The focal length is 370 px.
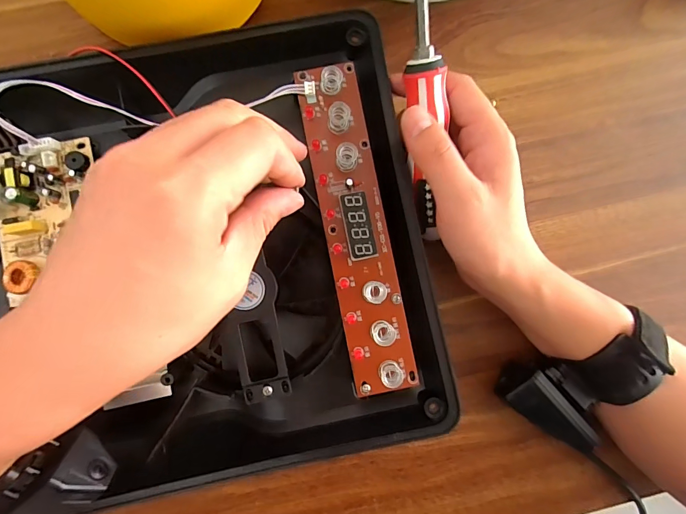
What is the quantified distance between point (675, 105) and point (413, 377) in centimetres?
31.1

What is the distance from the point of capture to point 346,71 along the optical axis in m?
0.242

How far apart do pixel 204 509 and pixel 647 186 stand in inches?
16.55

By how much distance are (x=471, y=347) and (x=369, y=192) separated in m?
0.144

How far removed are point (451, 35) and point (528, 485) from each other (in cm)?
35.5

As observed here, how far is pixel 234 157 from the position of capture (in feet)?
0.459

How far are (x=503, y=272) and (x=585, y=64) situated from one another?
0.696 ft

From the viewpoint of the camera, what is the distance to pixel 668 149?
302 mm

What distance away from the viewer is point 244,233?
17.3 centimetres

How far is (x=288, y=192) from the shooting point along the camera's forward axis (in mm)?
187

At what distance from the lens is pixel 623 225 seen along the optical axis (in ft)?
0.960

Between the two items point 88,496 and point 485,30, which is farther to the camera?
point 485,30

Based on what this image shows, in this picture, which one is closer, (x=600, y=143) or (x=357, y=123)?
(x=357, y=123)

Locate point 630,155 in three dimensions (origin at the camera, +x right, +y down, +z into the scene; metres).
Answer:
(0.232, -0.082, 0.300)

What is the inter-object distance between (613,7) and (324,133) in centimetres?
27.8

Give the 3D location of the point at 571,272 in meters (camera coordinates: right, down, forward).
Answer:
(0.179, 0.012, 0.291)

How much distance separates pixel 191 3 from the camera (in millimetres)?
247

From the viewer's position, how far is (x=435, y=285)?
0.285 m

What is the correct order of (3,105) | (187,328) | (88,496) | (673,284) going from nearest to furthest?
(187,328) → (88,496) → (3,105) → (673,284)

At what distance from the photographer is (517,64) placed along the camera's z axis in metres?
0.298

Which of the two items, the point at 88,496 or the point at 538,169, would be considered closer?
the point at 88,496

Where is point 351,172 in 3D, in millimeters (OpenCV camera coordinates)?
(6, -54, 238)

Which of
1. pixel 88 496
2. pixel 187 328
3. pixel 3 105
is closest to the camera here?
pixel 187 328
